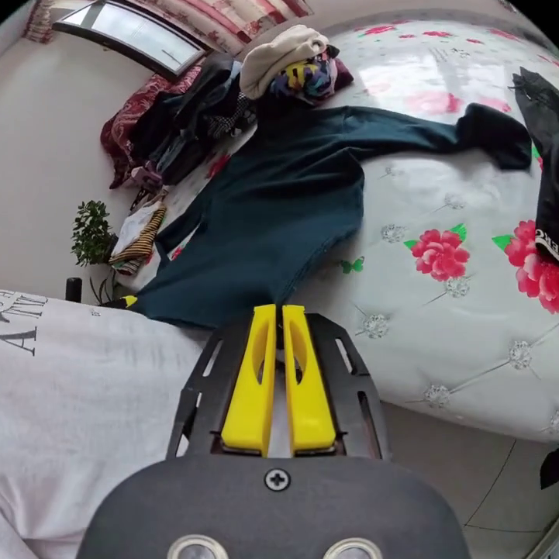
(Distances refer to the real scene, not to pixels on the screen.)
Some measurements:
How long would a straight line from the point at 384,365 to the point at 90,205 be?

About 166.6cm, straight-line.

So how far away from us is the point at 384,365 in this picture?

Maybe 25.2cm.

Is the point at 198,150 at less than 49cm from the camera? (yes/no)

No

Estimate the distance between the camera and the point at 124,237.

102.1cm from the camera.

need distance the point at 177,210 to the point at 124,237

It comes to 38.6cm.

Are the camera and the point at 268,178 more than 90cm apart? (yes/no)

No

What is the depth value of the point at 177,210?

It's roughly 95.8cm from the lens.

